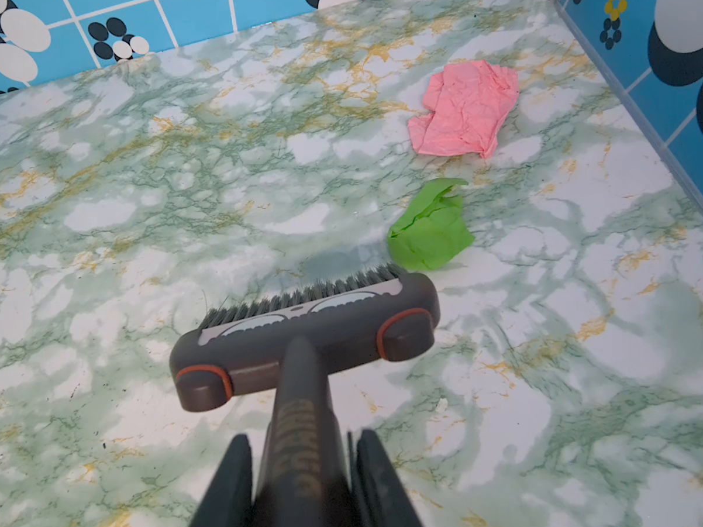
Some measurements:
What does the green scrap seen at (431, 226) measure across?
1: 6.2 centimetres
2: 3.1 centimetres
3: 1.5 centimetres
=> 1
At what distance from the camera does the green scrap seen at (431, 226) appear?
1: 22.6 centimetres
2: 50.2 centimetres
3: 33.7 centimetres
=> 3
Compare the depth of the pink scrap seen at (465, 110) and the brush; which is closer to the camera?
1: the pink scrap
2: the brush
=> 2
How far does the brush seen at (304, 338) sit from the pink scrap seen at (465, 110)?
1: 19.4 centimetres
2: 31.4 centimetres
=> 2
